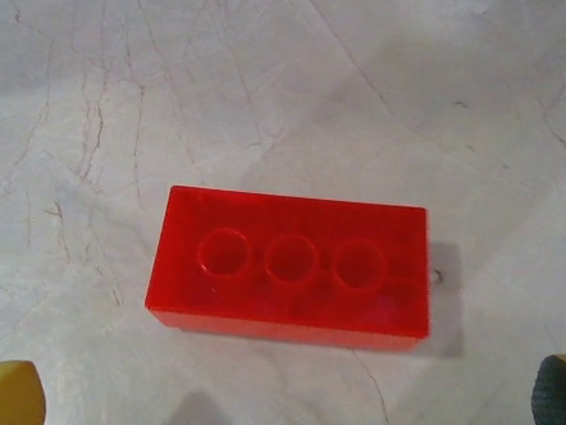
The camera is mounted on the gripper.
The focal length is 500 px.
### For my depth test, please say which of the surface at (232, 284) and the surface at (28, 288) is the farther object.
surface at (28, 288)

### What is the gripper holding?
Nothing.

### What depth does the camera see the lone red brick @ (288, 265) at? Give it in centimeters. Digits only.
12.2

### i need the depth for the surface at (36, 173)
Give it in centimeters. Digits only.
15.6

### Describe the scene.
A red plastic toy brick lies upside down on a pale, marble-like surface with thin reddish-brown veins. The tips of what look like gripper fingers, one yellow and one dark, show at the lower corners.

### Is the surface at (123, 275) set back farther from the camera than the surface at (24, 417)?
Yes

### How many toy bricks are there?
There is one toy brick.

